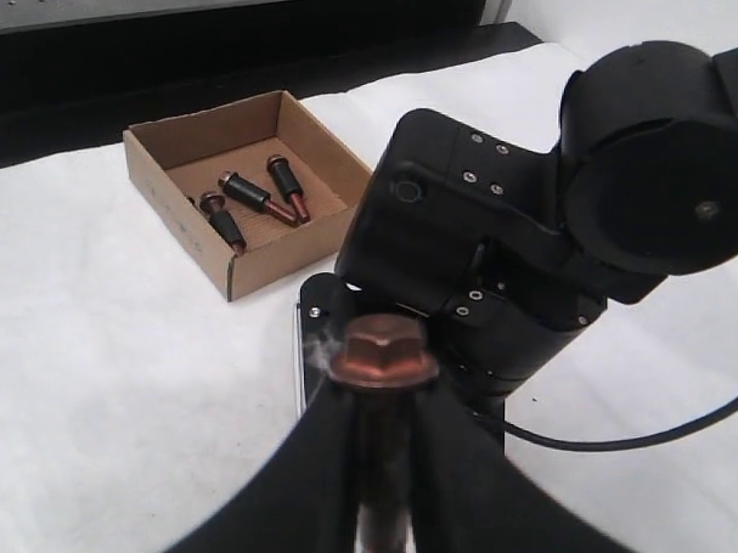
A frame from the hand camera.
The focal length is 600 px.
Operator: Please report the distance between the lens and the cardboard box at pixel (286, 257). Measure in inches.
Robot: Approximately 17.6in.
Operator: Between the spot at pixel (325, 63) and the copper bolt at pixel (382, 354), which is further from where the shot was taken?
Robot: The spot at pixel (325, 63) is deeper.
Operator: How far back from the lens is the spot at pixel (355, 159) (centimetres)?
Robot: Close to 50.2cm.
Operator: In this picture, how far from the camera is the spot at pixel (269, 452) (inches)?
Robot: Depth: 14.7in.
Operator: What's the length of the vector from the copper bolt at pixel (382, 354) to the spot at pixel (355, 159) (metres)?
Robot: I get 0.415m.
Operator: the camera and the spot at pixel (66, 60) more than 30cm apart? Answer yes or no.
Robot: Yes.
